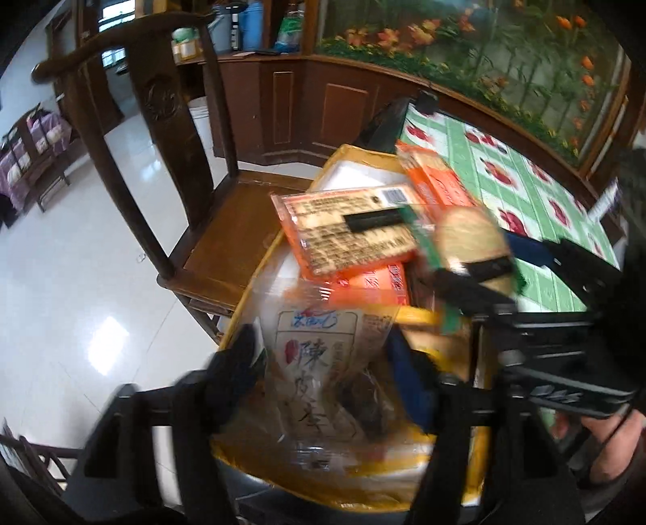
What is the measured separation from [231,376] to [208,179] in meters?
0.56

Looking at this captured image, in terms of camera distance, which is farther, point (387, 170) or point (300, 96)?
point (300, 96)

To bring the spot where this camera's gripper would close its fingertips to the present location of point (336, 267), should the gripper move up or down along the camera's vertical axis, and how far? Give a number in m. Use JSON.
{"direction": "up", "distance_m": 0.035}

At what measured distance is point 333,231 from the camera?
142mm

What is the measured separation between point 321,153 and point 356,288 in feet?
4.87

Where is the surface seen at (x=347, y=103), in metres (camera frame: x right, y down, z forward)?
(0.148, -0.882, 1.126)

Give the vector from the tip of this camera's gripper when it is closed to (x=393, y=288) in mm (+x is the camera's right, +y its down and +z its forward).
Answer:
(48, -20, 26)

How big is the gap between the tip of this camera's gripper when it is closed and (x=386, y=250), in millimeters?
62

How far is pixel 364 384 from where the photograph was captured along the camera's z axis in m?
0.10

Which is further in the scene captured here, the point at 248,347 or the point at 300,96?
the point at 300,96

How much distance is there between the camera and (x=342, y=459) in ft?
0.31

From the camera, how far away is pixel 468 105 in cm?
87.8

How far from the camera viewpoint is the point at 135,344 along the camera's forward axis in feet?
2.58

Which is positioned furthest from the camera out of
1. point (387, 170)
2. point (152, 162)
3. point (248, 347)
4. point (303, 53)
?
point (152, 162)

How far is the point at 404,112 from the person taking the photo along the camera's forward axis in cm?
45.5

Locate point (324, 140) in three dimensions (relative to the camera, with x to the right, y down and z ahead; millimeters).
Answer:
(24, -764, 1366)

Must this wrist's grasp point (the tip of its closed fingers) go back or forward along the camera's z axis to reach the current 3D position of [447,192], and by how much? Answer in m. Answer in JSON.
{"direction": "forward", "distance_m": 0.050}

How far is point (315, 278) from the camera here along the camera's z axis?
0.13 metres

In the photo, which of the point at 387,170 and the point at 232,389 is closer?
the point at 232,389

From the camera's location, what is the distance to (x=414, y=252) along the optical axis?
155 millimetres

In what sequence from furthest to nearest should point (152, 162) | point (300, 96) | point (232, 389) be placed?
point (152, 162)
point (300, 96)
point (232, 389)

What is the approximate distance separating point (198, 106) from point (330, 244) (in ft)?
5.88

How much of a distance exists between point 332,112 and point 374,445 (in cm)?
146.0

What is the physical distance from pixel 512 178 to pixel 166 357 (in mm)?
1210

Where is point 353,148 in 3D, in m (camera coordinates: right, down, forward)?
(0.036, -0.130, 0.249)

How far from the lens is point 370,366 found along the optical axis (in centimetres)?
10.2

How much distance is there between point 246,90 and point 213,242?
105.9 centimetres
